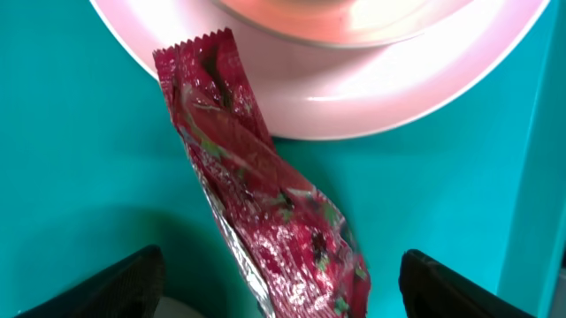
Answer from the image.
Operator: How far does the camera sit from the point at (35, 79)? [cm] Reply in plain English.
Robot: That's 12.7 centimetres.
Operator: how far away is the pink plate @ (353, 79) from the camera in this shot
[cm] Reply in plain English.
Robot: Around 12.1 centimetres.
Operator: How far is the pink plate @ (353, 79) located from the red snack wrapper @ (265, 194)? [cm] Reply in plain English.
Robot: Close to 6.2 centimetres.
